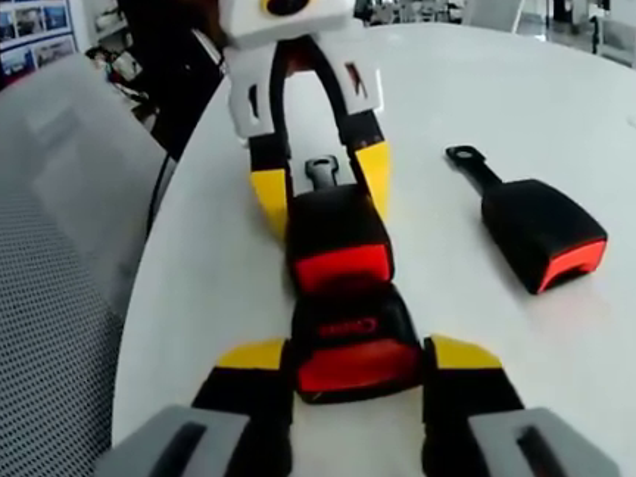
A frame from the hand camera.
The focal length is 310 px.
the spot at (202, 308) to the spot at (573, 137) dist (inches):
14
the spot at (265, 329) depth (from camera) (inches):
6
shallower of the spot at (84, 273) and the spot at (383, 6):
spot at (84, 273)
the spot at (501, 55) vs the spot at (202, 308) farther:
spot at (501, 55)
